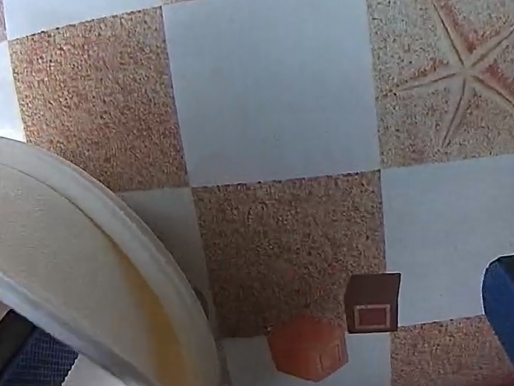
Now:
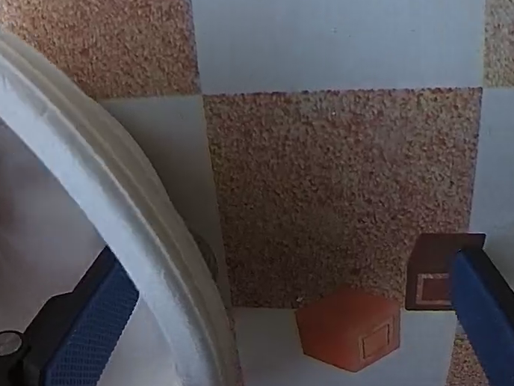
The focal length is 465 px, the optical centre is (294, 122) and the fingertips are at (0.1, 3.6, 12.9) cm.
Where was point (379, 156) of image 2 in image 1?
[313, 222]
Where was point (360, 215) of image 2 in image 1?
[305, 264]
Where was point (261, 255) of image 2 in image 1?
[237, 296]
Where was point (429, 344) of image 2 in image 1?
[372, 358]
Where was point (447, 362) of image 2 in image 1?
[389, 371]
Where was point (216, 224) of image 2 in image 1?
[205, 276]
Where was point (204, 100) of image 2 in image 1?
[192, 190]
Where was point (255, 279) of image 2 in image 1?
[234, 314]
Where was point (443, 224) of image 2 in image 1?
[366, 267]
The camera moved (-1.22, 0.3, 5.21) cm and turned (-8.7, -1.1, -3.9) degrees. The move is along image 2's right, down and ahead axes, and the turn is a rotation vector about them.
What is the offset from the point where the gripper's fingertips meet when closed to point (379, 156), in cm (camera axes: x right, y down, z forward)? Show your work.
In image 1: (313, 222)
Lens distortion: small
With the camera's turn undone = (313, 222) rotated by (8.7, 1.1, 3.9) degrees = (317, 151)
Shift in x = 317 − 379 = -62 px
Pixels from centre = 317 − 294 = 23 px
Depth = (focal length × move right − pixels from centre × move ahead) ÷ shift = (465 × (-1.22) − 23 × 5.21) ÷ (-62) = (-567.3 − 119.83) ÷ (-62) = -687.13 ÷ (-62) = 11.1 cm
Right of the camera = (x − centre x) × depth ÷ focal length = (379 − 294) × 11.1 ÷ 465 = 2.0 cm
Down from the camera = (y − centre y) × depth ÷ focal length = (156 − 122) × 11.1 ÷ 465 = 0.8 cm
Offset = (right, down, depth) − fingertips = (2.0, 0.8, 11.1) − (0.1, 3.6, 12.9) = (1.9, -2.8, -1.8) cm
If I closed now, would that point be between the fingertips? no
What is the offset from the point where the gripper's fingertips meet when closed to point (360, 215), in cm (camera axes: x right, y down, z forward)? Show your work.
In image 1: (305, 264)
Lens distortion: small
With the camera's turn undone = (305, 264) rotated by (8.7, 1.1, 3.9) degrees = (306, 190)
Shift in x = 306 − 360 = -54 px
Pixels from centre = 306 − 294 = 12 px
Depth = (focal length × move right − pixels from centre × move ahead) ÷ shift = (465 × (-1.22) − 12 × 5.21) ÷ (-54) = (-567.3 − 62.52) ÷ (-54) = -629.82 ÷ (-54) = 11.7 cm
Right of the camera = (x − centre x) × depth ÷ focal length = (360 − 294) × 11.7 ÷ 465 = 1.7 cm
Down from the camera = (y − centre y) × depth ÷ focal length = (215 − 122) × 11.7 ÷ 465 = 2.3 cm
Offset = (right, down, depth) − fingertips = (1.7, 2.3, 11.7) − (0.1, 3.6, 12.9) = (1.6, -1.3, -1.2) cm
If I closed now, would that point be between the fingertips? maybe
